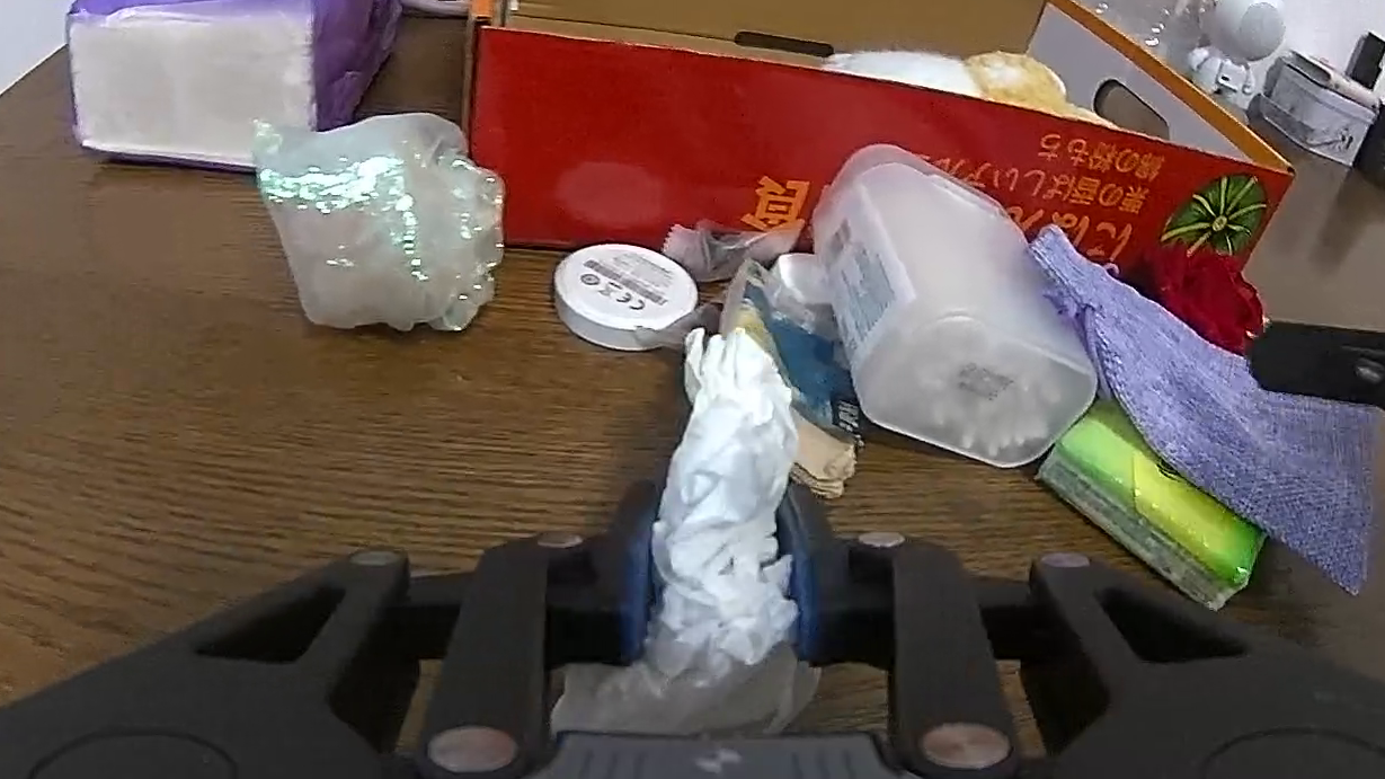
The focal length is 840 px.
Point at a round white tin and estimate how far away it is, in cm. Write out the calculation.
Position in the image: (624, 293)
Endpoints: (555, 297), (698, 297)
Size in pixels = 698 - 555 = 143 px
Physical size ≈ 4.1 cm
Depth = focal length * physical size / size in pixels = 840 * 4.1 / 143 = 24.1 cm
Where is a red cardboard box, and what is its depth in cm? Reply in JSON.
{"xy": [840, 170], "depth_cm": 25.7}
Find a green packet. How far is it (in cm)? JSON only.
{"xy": [1150, 497], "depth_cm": 19.4}
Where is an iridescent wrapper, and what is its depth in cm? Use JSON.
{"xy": [383, 232], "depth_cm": 18.4}
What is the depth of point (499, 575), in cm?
9.0
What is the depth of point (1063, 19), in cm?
46.4
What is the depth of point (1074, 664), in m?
0.075
